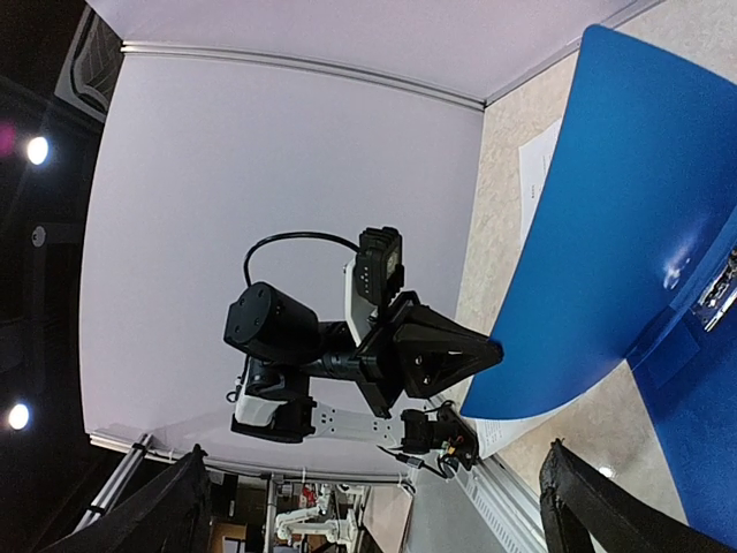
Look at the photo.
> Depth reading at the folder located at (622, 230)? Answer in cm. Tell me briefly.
The camera is 19.7 cm from the folder located at (622, 230).
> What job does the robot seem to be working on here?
Opening or closing a blue folder
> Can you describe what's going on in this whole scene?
A black and white robot arm has its gripper at the edge of an open blue folder on a pale, speckled tabletop. Some white paper pokes out from under the folder, and plain light-coloured panels stand behind the table. Beyond the panels it is dark, with a few bright lights and some other equipment.
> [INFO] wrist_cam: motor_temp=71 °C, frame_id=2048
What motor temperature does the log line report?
71 °C
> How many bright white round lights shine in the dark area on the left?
Two
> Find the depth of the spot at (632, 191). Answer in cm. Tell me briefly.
Maybe 18.3 cm.
